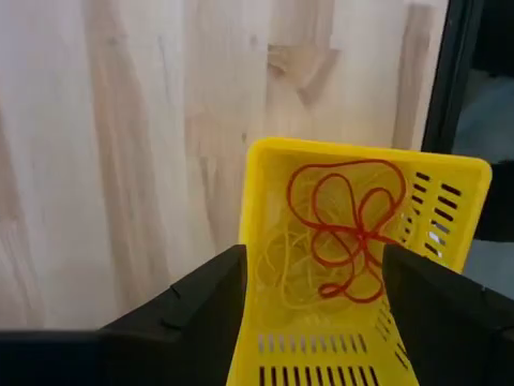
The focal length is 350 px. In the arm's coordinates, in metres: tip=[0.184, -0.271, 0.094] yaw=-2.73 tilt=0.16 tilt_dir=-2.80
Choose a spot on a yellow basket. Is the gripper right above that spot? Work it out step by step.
Yellow basket: pixel (446, 209)
Going straight down, the gripper lands at: (276, 168)
Gap right in the picture ≈ 0.086 m
Gap up in the picture ≈ -0.016 m
Picture right, in the arm's axes = (cos(yaw), sin(yaw)) = (cos(-2.73), sin(-2.73)) = (-0.916, -0.400)
Picture up, in the arm's axes = (-sin(yaw), cos(yaw)) = (0.400, -0.916)
Move = gap right · picture right + gap up · picture up = 0.086 · (-0.916, -0.400) + (-0.016) · (0.400, -0.916) = (-0.085, -0.020) m
Target = tip + move = (0.184, -0.271) + (-0.085, -0.020) = (0.099, -0.291) m
Distance to move = √((-0.085)² + (-0.020)²) = 0.087 m
Lined up (within 0.02 m)? 0.087 ≥ 0.02, so no
